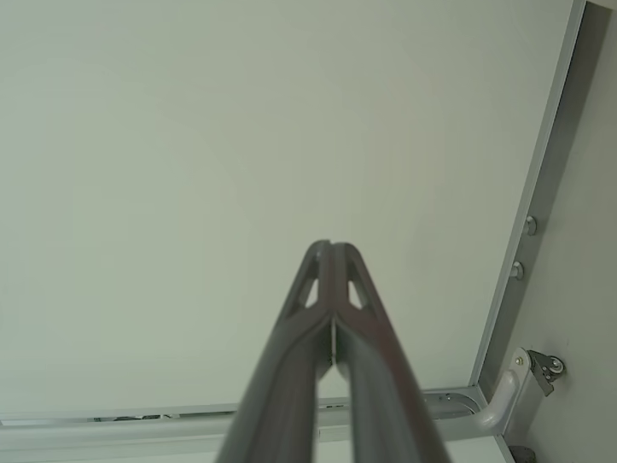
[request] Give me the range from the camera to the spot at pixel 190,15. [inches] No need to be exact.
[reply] 21
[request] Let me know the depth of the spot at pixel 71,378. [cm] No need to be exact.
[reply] 83
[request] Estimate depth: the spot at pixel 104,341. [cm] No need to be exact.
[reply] 79
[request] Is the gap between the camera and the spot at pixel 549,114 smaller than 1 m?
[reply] Yes.
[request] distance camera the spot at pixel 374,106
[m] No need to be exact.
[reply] 0.61
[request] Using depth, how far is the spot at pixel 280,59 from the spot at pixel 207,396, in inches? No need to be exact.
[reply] 27
